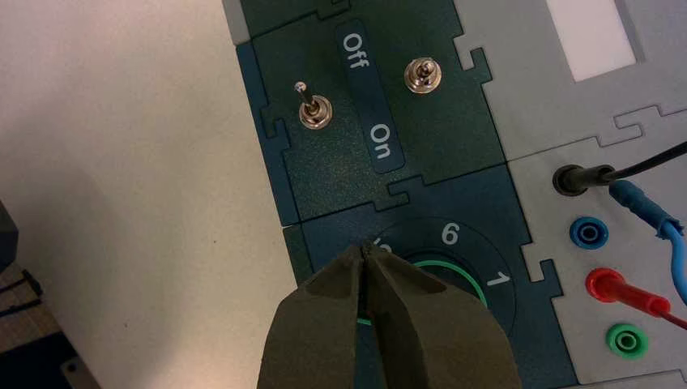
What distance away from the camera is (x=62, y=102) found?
12.14 inches

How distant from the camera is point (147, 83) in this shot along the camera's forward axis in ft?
0.95

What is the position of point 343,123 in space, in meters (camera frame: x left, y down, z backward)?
(-0.001, -0.033, -0.166)

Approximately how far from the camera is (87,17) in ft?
1.00

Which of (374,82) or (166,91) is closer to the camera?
(374,82)

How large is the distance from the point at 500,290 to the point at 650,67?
0.11m

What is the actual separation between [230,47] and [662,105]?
0.894 ft

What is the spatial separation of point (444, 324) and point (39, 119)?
15.56 inches

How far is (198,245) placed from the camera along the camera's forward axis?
0.908ft

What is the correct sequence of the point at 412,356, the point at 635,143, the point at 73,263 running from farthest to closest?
the point at 73,263 → the point at 635,143 → the point at 412,356

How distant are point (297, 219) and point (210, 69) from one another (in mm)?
180

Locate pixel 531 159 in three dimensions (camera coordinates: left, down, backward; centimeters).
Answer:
(-8.2, -1.5, -15.0)

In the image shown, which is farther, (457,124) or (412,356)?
(457,124)

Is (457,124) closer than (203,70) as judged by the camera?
Yes

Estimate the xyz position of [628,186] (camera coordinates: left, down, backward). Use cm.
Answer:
(-10.3, -0.2, -12.3)

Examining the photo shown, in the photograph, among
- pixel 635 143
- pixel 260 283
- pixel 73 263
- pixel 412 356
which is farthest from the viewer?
pixel 73 263

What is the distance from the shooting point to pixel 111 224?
29.4 centimetres

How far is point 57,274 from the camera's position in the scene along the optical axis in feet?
1.00

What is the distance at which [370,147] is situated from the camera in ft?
0.54

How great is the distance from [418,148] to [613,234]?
88 mm

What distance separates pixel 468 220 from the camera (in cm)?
15.4

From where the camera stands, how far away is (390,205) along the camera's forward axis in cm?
16.1

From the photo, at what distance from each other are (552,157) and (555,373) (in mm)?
92
